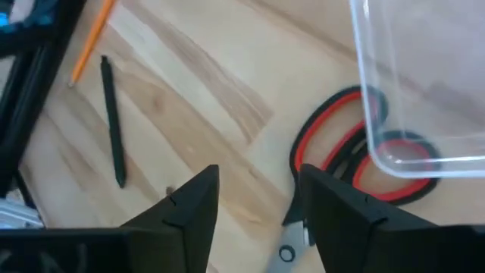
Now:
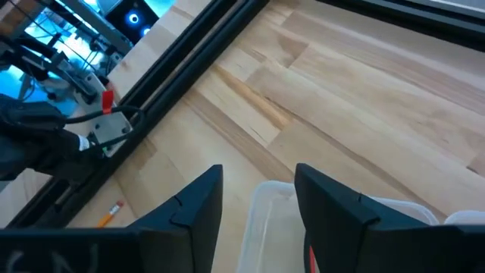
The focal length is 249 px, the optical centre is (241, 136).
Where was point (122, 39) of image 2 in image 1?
out of view
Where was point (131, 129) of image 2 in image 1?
out of view
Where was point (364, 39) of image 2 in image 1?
out of view
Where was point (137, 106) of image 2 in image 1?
out of view
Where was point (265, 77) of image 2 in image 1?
out of view
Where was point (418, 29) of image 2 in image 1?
out of view
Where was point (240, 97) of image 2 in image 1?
out of view
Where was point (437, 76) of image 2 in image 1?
out of view
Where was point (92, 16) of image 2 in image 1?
out of view
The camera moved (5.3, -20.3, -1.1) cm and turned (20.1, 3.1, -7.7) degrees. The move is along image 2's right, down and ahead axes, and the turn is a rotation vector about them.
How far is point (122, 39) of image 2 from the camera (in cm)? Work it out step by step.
Match in image 1: out of view, so can't triangulate
Depth by eye ≈ 127.5 cm
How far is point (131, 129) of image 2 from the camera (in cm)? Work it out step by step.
Match in image 1: out of view, so can't triangulate
Depth by eye ≈ 33.2 cm
